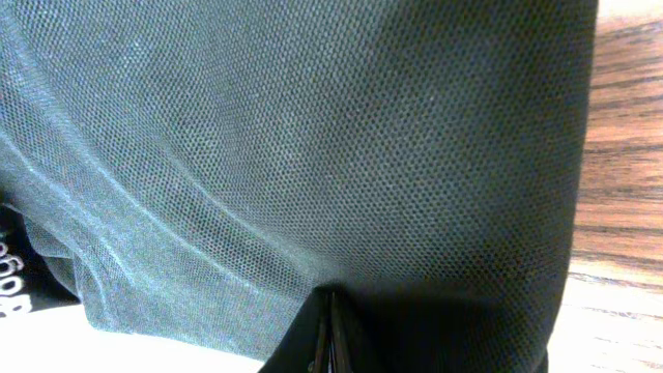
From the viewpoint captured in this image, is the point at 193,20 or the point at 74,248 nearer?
the point at 193,20

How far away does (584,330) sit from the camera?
3.24 inches

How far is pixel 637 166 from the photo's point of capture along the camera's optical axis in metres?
0.068

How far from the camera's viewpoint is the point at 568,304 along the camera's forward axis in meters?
0.082

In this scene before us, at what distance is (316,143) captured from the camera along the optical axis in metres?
0.076

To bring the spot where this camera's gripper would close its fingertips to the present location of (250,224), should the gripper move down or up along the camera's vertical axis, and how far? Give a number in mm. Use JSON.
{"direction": "up", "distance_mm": 24}

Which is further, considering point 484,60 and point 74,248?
point 74,248

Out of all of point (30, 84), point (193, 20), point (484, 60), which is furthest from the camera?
point (30, 84)

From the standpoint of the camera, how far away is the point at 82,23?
9.1 centimetres

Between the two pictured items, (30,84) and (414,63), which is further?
(30,84)

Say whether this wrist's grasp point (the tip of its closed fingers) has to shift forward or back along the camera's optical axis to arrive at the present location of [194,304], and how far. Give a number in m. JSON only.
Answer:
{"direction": "forward", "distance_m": 0.039}

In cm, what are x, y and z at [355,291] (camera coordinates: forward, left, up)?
(8.7, -0.7, -2.8)

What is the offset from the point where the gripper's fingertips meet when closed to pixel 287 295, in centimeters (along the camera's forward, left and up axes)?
(0.9, 1.2, 0.1)

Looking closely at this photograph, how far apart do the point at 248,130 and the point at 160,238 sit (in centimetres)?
6.7

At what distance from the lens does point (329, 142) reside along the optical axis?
2.93 inches

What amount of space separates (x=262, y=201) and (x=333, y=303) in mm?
31

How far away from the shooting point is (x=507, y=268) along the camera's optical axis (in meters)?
0.071

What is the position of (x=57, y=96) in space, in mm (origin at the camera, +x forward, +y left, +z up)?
(105, 86, 28)

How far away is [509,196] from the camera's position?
2.63 inches

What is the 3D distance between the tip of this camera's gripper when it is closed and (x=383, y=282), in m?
0.022

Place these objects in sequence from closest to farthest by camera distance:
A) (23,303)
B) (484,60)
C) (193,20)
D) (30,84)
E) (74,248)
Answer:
(484,60), (193,20), (30,84), (74,248), (23,303)

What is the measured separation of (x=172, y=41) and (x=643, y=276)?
4.87 inches

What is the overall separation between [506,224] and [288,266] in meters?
0.060

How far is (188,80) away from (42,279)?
0.566 feet

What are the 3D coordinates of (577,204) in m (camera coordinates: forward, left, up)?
(0.074, -0.056, -0.004)

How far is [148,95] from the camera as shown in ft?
0.303

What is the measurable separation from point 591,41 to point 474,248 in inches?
1.73
